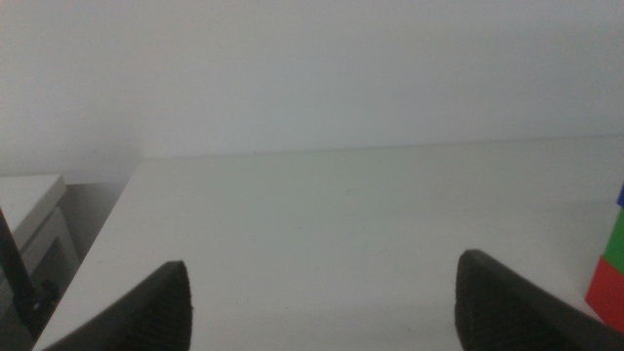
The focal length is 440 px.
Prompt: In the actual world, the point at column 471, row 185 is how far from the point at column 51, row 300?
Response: Approximately 51.9 centimetres

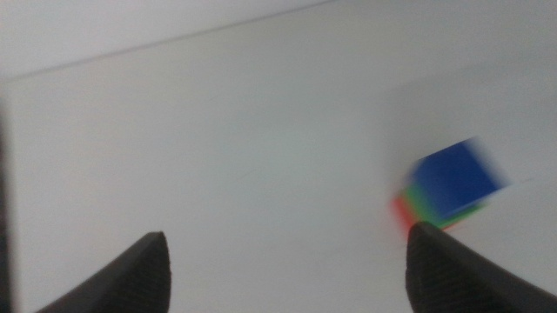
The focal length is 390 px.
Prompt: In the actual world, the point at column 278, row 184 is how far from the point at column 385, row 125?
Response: Approximately 16.3 centimetres

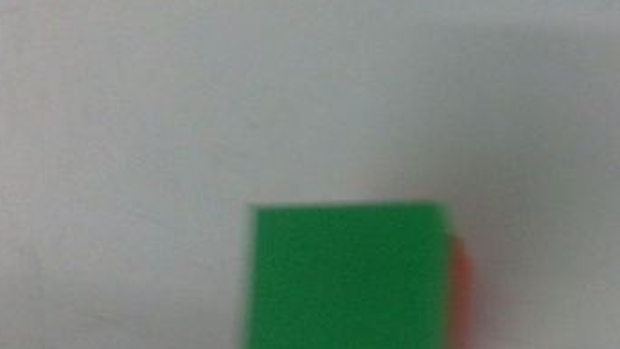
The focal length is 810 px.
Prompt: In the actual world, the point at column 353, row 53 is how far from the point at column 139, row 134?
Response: Approximately 9.4 centimetres

